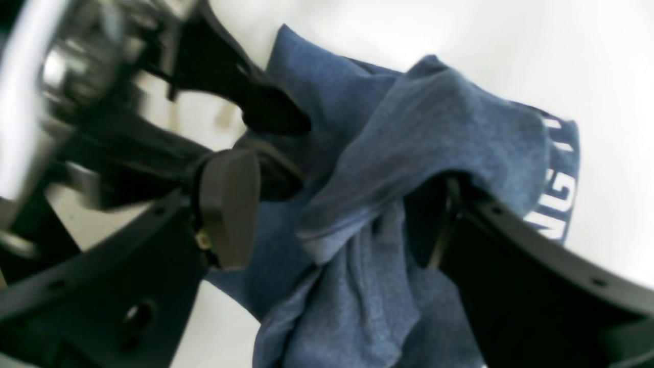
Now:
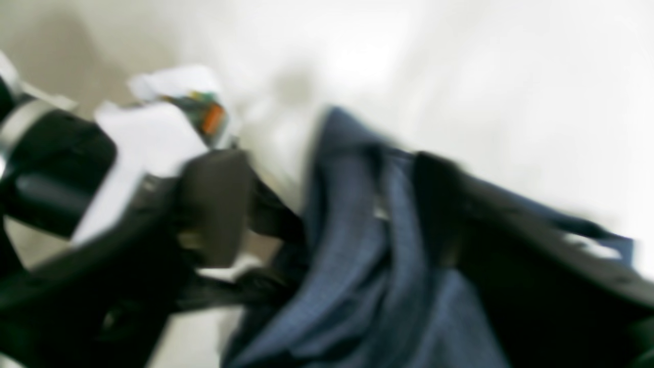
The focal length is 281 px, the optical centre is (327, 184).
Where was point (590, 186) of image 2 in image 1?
[561, 74]
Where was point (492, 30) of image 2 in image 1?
out of view
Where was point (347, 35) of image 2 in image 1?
out of view
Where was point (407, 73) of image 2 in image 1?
out of view
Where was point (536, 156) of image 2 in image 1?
[503, 51]
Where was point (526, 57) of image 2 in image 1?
out of view
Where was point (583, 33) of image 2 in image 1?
out of view
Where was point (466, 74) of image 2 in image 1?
out of view
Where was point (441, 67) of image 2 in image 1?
out of view
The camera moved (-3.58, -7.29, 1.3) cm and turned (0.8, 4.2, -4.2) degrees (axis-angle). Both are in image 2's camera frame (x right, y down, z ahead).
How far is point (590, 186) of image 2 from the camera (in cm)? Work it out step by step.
Same point in image 1: (561, 74)
Lens distortion: small
Corrected for the turn = (561, 74) rotated by (-0.8, -4.2, 4.2) degrees = (534, 100)
Shift in y = 100 - 186 = -86 px
Pixels from centre = 100 - 184 = -84 px
Depth = (focal length * move down - pixels from centre * move ahead) / shift = (281 * (-7.29) - (-84) * 1.3) / (-86) = (-2048.49 - (-109.2)) / (-86) = -1939.29 / (-86) = 22.5 cm
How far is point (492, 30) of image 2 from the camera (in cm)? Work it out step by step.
Same point in image 1: out of view, so can't triangulate
Depth ≈ 23.4 cm
